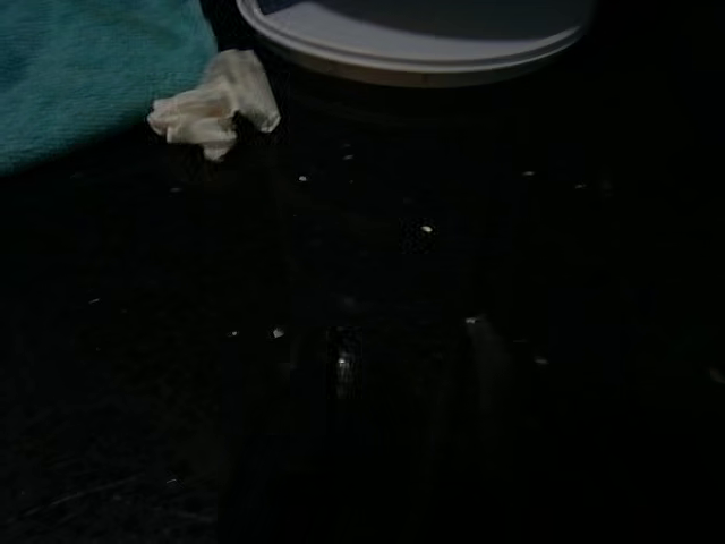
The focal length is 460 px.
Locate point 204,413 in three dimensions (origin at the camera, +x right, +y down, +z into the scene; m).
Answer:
(-0.043, 0.038, 0.122)

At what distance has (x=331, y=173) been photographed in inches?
7.29

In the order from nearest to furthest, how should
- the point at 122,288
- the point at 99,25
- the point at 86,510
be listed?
the point at 86,510
the point at 122,288
the point at 99,25

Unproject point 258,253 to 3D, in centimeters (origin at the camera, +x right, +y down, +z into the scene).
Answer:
(-3.7, -0.5, 15.7)

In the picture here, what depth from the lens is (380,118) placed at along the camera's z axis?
0.211 metres

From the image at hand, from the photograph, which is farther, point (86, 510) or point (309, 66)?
point (309, 66)

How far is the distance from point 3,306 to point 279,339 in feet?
0.283

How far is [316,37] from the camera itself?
0.220 metres

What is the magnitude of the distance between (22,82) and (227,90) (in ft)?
0.258

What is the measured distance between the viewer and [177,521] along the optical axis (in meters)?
0.104

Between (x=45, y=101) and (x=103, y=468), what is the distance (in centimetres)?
14.6

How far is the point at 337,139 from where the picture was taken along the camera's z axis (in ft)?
0.654

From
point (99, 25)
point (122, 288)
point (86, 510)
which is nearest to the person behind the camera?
point (86, 510)

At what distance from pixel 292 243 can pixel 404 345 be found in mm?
56

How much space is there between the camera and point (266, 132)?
0.660ft

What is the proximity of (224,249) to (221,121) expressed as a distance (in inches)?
2.58

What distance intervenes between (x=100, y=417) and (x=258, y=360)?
43 mm

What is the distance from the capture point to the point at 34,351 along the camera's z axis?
0.430 feet

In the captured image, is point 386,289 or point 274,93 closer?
point 386,289

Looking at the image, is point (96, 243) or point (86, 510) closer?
point (86, 510)

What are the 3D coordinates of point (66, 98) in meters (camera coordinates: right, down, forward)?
(-0.120, -0.067, 0.182)

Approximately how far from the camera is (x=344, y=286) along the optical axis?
0.491ft

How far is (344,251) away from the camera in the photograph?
15.9 cm
